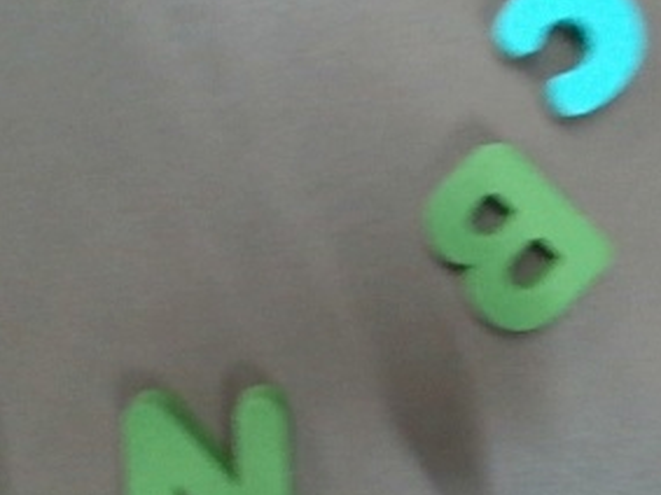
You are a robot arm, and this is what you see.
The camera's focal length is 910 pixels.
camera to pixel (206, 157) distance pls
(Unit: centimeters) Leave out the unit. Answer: 16.7
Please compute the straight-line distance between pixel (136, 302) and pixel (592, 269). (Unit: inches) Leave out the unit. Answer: 3.3
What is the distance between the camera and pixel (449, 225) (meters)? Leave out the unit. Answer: 0.161
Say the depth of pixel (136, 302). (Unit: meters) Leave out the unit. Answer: 0.169
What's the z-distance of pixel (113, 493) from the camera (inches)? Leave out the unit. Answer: 6.8
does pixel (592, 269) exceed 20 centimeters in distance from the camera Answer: No
